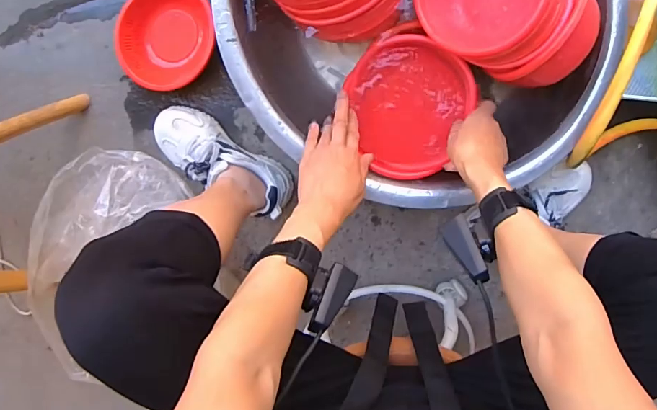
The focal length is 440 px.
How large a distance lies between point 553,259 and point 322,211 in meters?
0.236

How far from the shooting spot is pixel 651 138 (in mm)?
652

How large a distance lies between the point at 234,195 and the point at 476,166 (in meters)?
0.310

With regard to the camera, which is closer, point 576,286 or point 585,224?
point 576,286

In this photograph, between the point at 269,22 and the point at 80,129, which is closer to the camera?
the point at 269,22

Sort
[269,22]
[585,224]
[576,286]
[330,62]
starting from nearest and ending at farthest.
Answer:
1. [576,286]
2. [269,22]
3. [330,62]
4. [585,224]

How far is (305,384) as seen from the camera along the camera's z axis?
46.8 centimetres

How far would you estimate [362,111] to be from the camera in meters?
0.560

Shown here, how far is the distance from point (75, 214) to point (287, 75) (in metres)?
0.460

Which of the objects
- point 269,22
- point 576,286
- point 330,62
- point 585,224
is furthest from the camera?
point 585,224

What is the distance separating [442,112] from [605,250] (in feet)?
0.878

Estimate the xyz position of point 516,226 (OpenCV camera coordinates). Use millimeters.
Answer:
(163, 20, 362)

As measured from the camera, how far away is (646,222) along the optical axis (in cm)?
68.9

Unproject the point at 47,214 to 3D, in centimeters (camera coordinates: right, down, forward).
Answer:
(-47.9, 2.7, 64.7)

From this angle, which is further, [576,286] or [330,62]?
[330,62]

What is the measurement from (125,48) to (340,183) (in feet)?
1.411

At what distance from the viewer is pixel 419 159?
1.861ft

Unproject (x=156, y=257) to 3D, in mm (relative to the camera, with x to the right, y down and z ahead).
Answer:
(-143, 45, 348)

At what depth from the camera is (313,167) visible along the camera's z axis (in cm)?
51.6

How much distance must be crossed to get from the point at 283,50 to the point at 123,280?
35.8 cm

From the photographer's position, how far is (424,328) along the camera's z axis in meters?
0.552

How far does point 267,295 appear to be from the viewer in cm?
35.2

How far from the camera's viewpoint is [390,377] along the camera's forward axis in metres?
0.474
